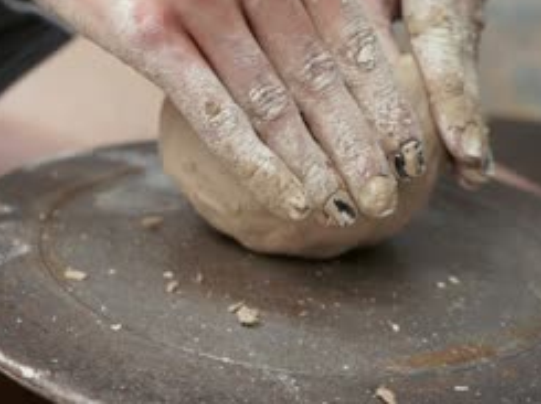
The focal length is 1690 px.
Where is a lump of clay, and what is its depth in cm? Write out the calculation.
Pixel: (263, 221)
Edge pixels: (184, 193), (433, 184)
Span in pixels = √((433 − 184)² + (193 − 184)²) = 249 px
Real span ≈ 12.5 cm
Distance from the camera = focal length × real span ÷ span in pixels = 1690 × 12.5 ÷ 249 = 84.8 cm
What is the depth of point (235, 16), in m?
0.785
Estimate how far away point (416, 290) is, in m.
0.835
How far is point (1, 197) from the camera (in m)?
0.905
